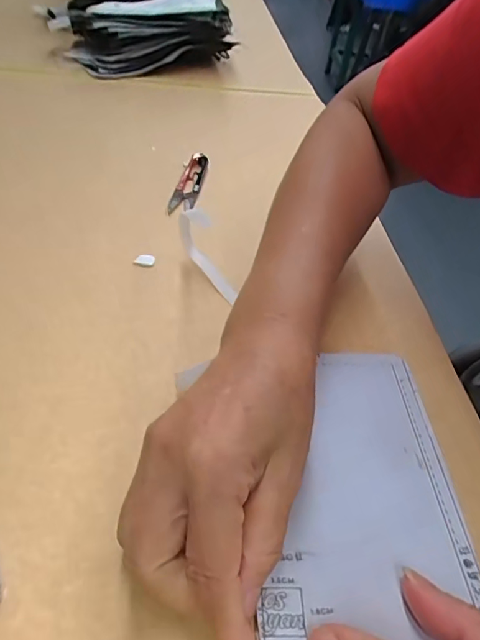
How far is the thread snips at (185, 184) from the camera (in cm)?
47.8
